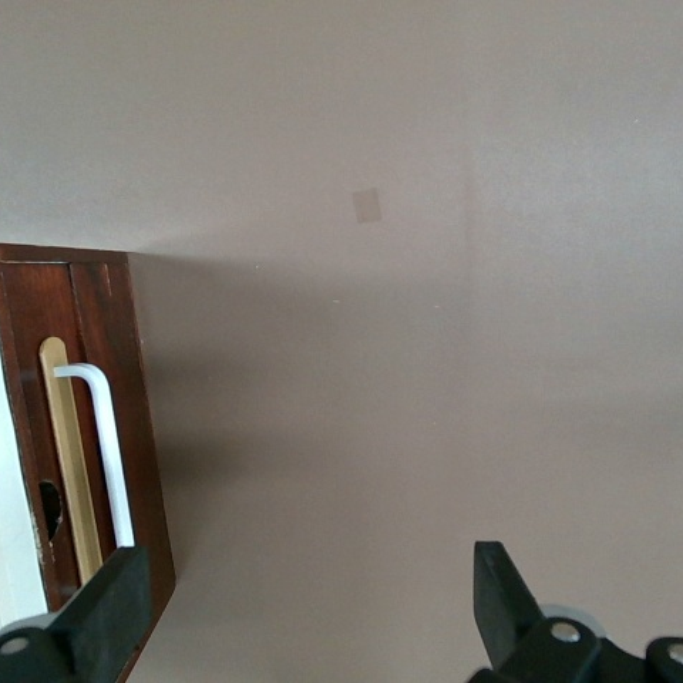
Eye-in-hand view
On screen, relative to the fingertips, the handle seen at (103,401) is higher.
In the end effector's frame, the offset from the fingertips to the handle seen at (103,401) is 17 cm to the left, 3 cm down and 26 cm forward.
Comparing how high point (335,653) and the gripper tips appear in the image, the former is lower.
